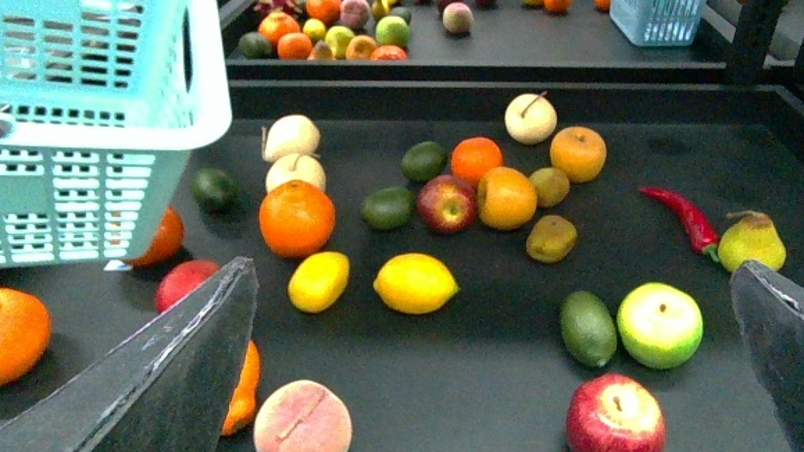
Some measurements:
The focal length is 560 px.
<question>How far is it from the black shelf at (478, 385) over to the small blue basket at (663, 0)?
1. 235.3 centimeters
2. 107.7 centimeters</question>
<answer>2</answer>
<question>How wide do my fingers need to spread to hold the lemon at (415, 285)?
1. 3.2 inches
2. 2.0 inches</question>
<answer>1</answer>
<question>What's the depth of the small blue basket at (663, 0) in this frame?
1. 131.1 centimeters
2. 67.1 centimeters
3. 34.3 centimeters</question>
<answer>1</answer>
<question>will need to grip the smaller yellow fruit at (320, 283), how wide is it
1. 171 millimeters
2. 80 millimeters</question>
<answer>2</answer>
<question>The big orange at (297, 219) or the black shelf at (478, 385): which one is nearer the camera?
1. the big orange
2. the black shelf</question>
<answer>2</answer>
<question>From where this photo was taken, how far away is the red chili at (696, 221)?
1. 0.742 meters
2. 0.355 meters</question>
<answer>1</answer>
